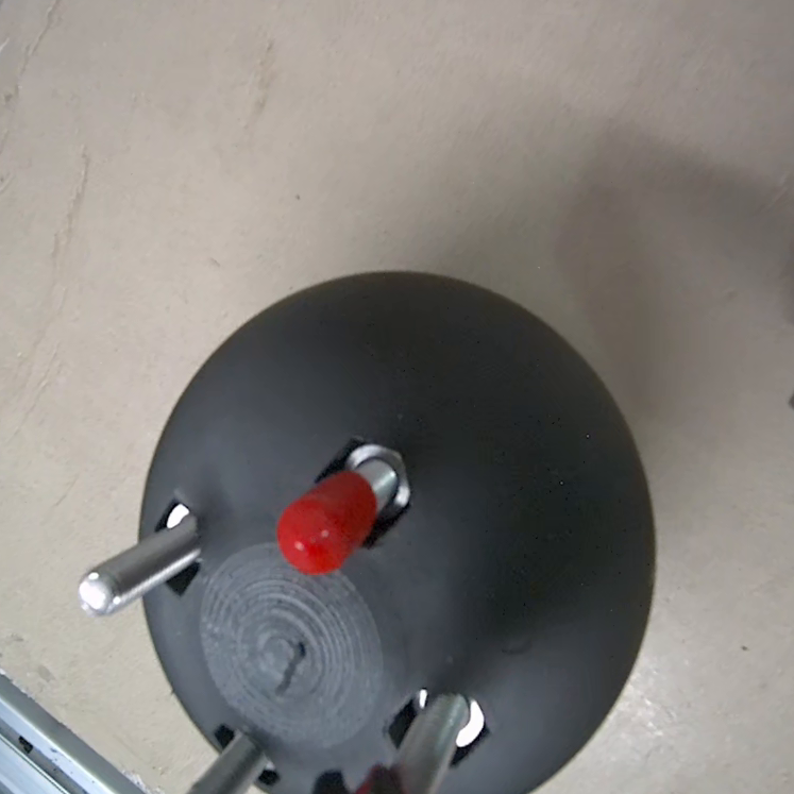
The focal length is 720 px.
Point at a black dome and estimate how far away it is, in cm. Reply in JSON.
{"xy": [516, 445], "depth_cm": 12.7}
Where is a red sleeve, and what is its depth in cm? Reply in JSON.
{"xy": [324, 520], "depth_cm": 9.9}
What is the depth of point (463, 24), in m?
0.211
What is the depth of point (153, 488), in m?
0.146
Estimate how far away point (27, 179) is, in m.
0.276
